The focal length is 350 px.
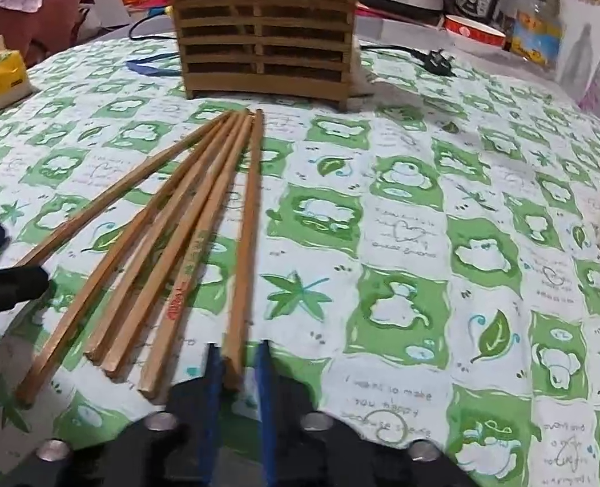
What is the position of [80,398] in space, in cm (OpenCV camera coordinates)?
(-8.0, 5.8, 10.2)

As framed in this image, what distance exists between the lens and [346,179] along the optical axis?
20.2 centimetres

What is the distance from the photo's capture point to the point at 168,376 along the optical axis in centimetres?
11.6

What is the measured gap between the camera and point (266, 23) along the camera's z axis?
0.756 feet

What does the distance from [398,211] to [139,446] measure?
163mm

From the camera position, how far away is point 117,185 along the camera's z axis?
187mm

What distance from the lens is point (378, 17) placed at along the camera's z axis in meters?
0.667

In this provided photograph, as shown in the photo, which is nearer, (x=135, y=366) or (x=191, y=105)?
(x=135, y=366)

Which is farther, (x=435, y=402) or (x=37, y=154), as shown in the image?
(x=37, y=154)

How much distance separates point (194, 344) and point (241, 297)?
0.088 ft

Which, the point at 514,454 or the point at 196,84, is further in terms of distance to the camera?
the point at 196,84

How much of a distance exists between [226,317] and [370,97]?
24.1cm

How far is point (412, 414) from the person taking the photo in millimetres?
111

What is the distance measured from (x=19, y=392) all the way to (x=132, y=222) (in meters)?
0.101

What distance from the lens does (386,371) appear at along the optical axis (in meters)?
0.123

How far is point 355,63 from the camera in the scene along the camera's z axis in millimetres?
300

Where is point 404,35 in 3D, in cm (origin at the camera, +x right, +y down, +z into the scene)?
(21.3, -39.3, 56.3)
